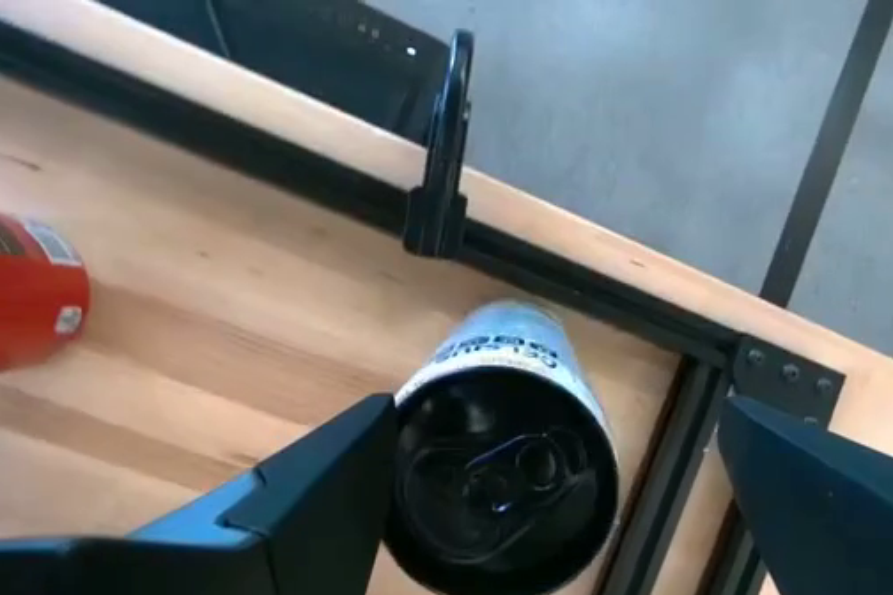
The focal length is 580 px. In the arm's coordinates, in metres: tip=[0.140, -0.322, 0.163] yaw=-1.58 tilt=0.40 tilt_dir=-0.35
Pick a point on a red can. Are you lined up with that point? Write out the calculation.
Red can: at (13, 271)
Spot straight below the gripper: (562, 411)
Gap right in the image ~ -0.173 m
Gap up in the image ~ 0.037 m
Image right, in the arm's axes = (cos(yaw), sin(yaw)) = (cos(-1.58), sin(-1.58)) = (-0.009, -1.000)
Image up, in the arm's axes = (-sin(yaw), cos(yaw)) = (1.000, -0.009)
Move = gap right * image right + gap up * image up = -0.173 * (-0.009, -1.000) + 0.037 * (1.000, -0.009) = (0.039, 0.173) m
New position = tip + move = (0.140, -0.322) + (0.039, 0.173) = (0.179, -0.149) m
Length of the move = sqrt(0.039**2 + 0.173**2) = 0.177 m
Lined up (within 0.02 m)? 0.177 >= 0.02, so no
